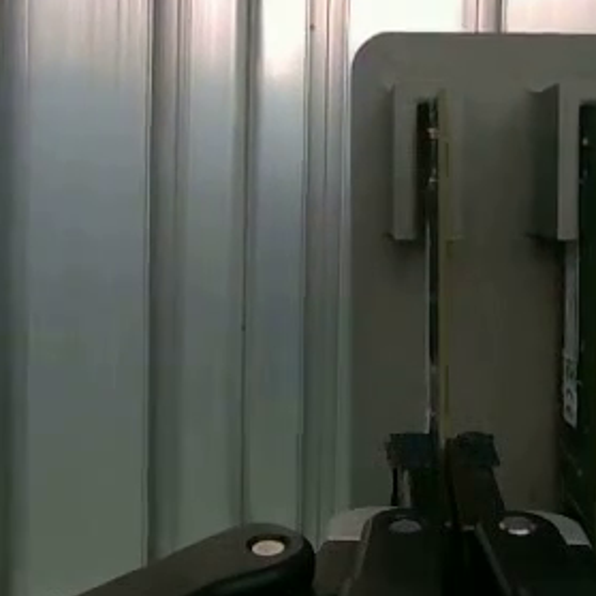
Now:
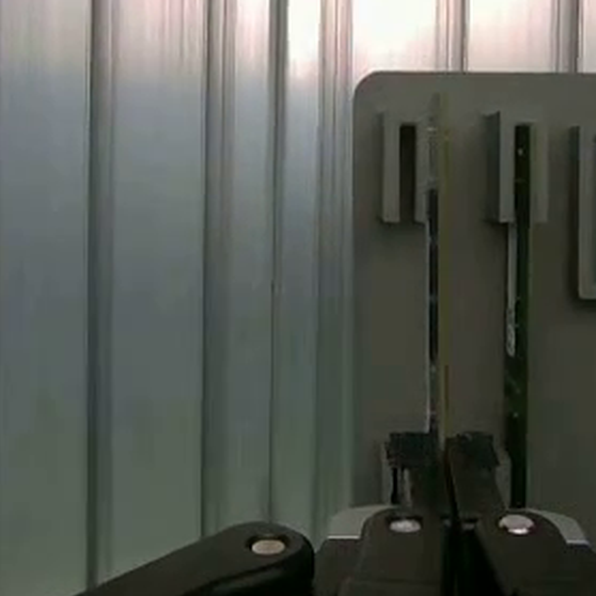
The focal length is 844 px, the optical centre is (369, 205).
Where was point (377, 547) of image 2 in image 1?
on the gripper
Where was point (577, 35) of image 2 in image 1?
out of view
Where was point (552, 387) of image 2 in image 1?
out of view
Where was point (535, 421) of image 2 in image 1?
out of view
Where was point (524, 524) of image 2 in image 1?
on the gripper
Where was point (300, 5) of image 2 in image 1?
out of view
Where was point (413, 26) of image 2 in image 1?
out of view
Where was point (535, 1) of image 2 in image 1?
out of view
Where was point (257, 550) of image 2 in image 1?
on the gripper
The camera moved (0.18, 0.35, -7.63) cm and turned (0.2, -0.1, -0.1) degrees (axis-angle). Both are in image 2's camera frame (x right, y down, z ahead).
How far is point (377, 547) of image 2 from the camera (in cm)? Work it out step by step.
Match in image 1: it moves with the camera, so can't triangulate
Depth by eye ~ 10.1 cm
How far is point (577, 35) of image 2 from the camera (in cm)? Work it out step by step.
Match in image 1: out of view, so can't triangulate
Depth by eye ~ 29.2 cm
